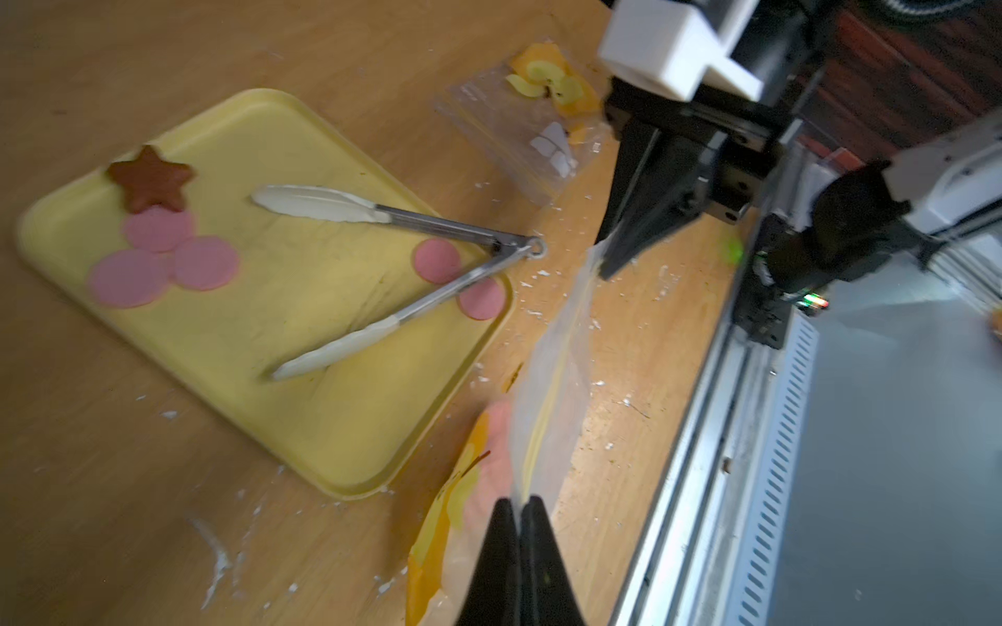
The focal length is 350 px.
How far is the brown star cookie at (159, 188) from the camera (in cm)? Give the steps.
Real span ≈ 5.1 cm
Edge pixels: (138, 152), (172, 211)
Span in pixels = √((172 − 138)² + (211 − 152)²) = 68 px
Distance = focal length × real span / span in pixels = 350 × 5.1 / 68 = 26.2 cm
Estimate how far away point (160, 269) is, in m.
0.262
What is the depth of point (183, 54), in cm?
33.0
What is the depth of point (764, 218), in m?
0.518
